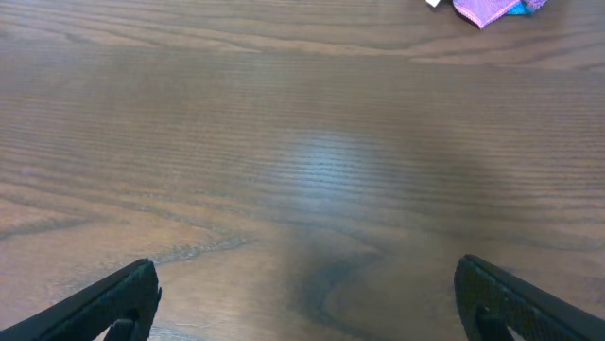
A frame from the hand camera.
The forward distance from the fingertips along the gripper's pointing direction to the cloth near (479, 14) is 0.258 meters.
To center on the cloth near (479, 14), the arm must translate right.
